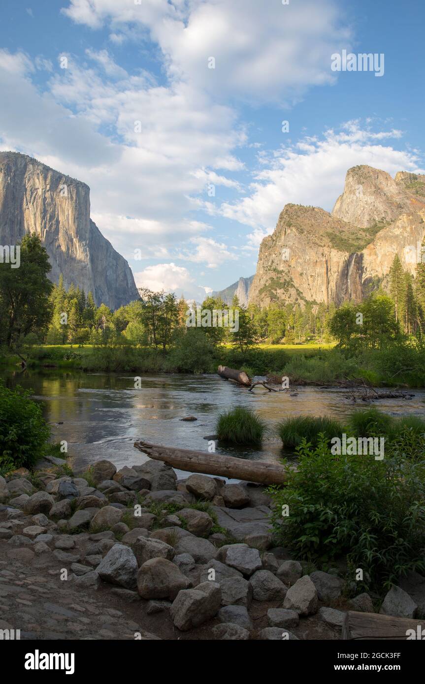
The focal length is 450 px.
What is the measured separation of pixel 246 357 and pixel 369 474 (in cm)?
4853

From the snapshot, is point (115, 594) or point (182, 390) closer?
point (115, 594)

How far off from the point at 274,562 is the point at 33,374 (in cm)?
4368

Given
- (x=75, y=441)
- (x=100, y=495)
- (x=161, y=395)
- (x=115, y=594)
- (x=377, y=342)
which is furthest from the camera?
(x=377, y=342)

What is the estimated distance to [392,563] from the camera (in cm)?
516

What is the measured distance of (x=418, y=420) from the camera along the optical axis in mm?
14883

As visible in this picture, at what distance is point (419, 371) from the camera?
35.0 meters

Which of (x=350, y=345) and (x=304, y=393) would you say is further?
(x=350, y=345)

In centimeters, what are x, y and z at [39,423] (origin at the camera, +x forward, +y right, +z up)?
(1077, -418, -197)

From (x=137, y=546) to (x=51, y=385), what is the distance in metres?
31.2

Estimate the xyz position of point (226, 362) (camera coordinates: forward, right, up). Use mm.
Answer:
(54875, 1756, -2573)

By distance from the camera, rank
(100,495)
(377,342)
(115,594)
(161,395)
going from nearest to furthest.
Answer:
1. (115,594)
2. (100,495)
3. (161,395)
4. (377,342)

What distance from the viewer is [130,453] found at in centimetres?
1391

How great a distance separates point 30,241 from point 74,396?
46.0 m

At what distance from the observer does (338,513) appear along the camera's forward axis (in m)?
5.73

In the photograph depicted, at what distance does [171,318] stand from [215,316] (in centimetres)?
1143

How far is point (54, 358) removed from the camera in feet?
198

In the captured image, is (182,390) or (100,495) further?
(182,390)

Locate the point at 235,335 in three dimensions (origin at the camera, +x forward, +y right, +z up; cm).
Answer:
(5981, 304, 82)

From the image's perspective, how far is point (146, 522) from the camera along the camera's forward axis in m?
7.16

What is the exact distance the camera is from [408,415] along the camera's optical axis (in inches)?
793

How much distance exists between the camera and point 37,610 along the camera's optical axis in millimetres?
4242

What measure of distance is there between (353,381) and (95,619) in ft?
108
